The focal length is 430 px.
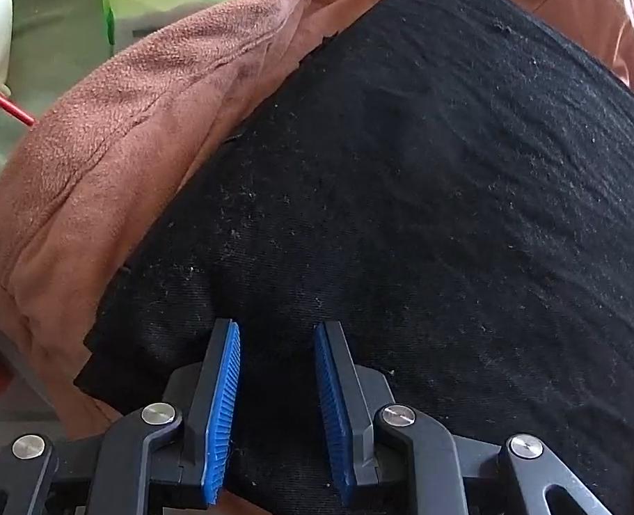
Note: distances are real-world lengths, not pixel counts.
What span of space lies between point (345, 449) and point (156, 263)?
83 mm

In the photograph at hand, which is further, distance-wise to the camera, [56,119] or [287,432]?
[56,119]

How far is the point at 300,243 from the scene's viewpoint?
14.2cm

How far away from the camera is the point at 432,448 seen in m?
0.07

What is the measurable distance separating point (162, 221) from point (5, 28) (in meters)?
0.16

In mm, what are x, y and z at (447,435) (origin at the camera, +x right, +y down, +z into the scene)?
(25, 34, 74)

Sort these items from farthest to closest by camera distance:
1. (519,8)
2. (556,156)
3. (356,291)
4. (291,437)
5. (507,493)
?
(519,8) → (556,156) → (356,291) → (291,437) → (507,493)

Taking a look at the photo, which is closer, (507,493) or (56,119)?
(507,493)

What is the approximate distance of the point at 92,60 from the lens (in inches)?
8.13

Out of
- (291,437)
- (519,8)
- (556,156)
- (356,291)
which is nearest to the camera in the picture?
(291,437)

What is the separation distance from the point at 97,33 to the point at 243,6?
10.1 centimetres

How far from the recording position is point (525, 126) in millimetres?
176

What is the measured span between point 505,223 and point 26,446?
0.552 feet

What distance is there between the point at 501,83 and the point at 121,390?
0.676 feet

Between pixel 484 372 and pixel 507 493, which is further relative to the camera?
pixel 484 372

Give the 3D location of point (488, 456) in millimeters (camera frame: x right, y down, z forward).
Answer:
(35, 40, 75)

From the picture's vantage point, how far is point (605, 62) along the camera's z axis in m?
0.33

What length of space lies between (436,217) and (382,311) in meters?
0.04

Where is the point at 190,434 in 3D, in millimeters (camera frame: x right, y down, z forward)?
(-23, 34, 73)

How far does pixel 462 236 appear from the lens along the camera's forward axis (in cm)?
15.5

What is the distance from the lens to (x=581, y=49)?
0.21 m

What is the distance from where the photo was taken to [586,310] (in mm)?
152

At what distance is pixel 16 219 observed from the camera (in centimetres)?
15.0
